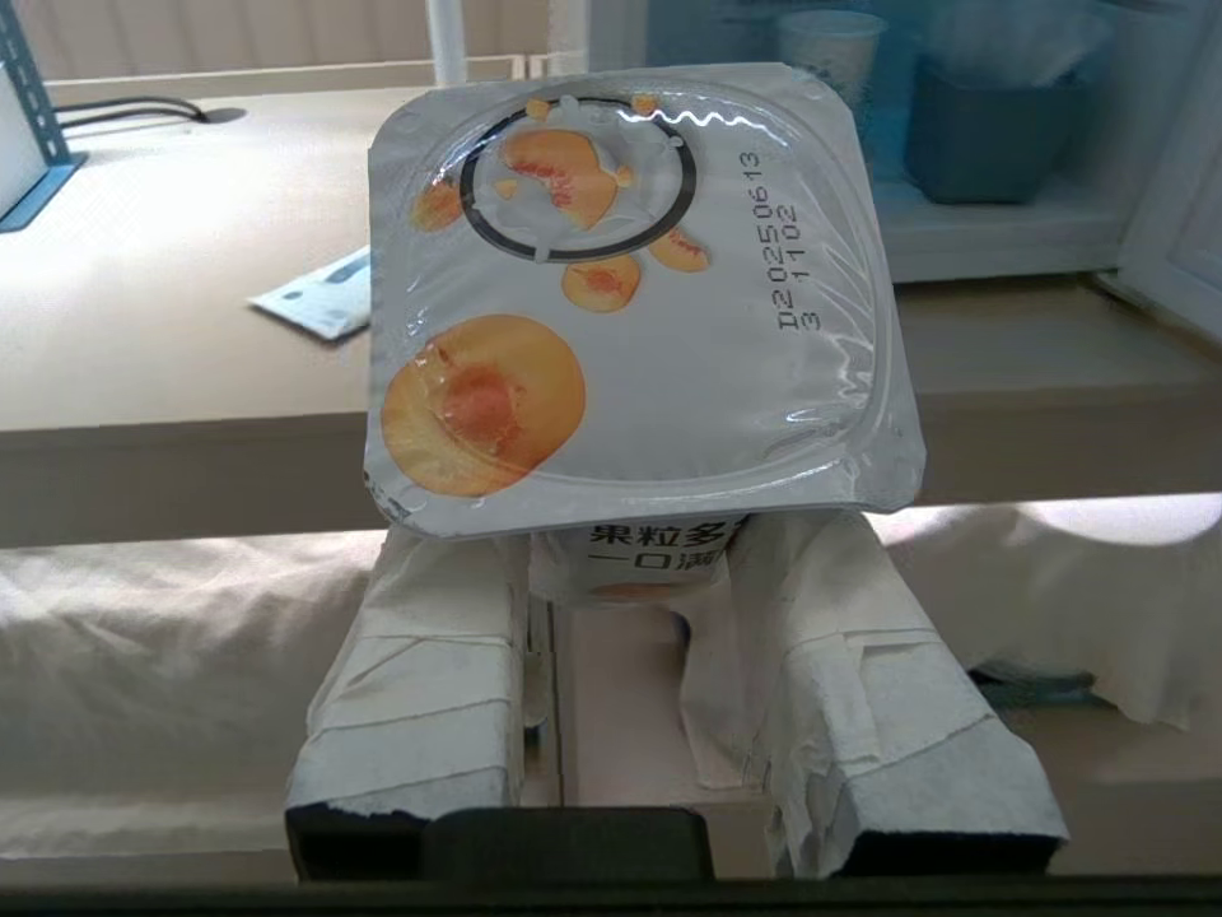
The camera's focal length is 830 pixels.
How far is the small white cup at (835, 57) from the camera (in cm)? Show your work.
Real size ≈ 6.5 cm
Edges: (778, 43), (870, 67)
Apparent size = √((870 - 778)² + (67 - 43)²) = 95 px
Depth = focal length × real size / apparent size = 830 × 6.5 / 95 = 56.8 cm
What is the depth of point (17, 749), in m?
0.827
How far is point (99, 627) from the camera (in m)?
0.787
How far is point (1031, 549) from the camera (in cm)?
74.3
